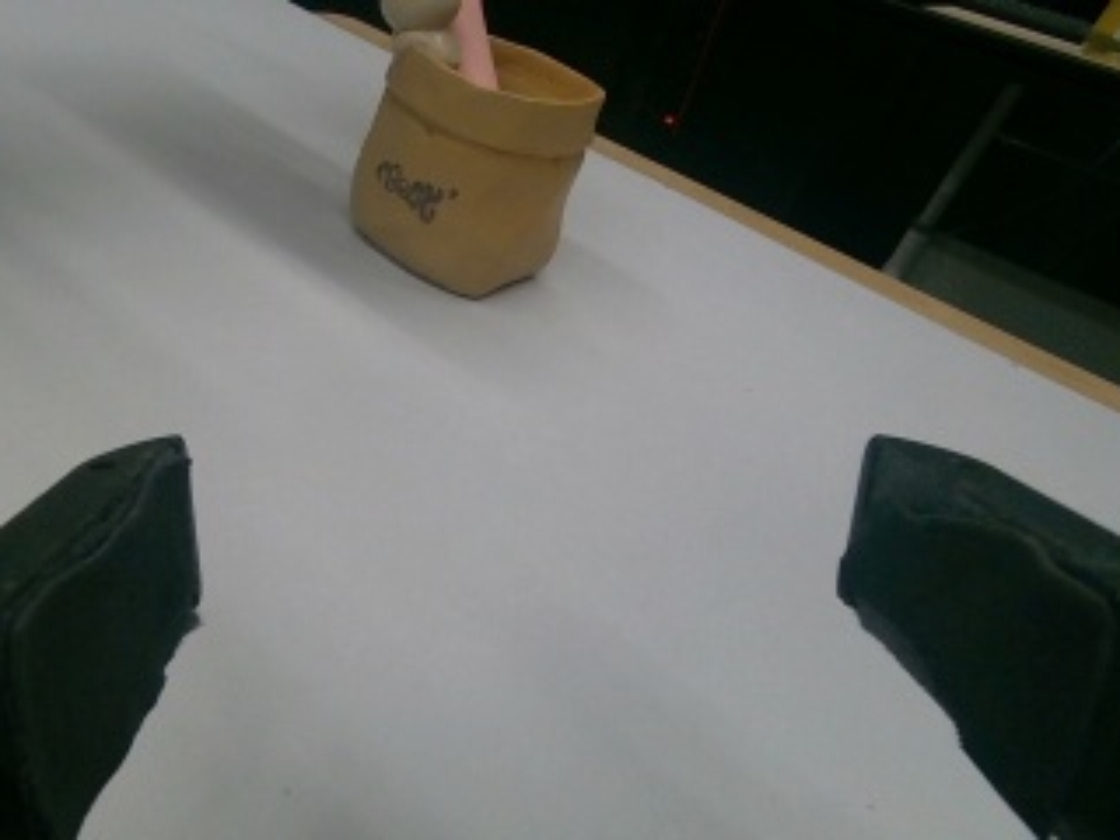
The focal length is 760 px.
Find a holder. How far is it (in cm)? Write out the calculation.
Pixel: (474, 162)
Edge pixels: (370, 131), (566, 196)
Span in the image = √((566 - 370)² + (196 - 131)²) = 206 px
Real span ≈ 7.7 cm
Depth = focal length × real span / span in the image = 760 × 7.7 / 206 = 28.4 cm
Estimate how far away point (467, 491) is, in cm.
21.0
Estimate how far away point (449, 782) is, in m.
0.146
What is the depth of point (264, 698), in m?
0.152
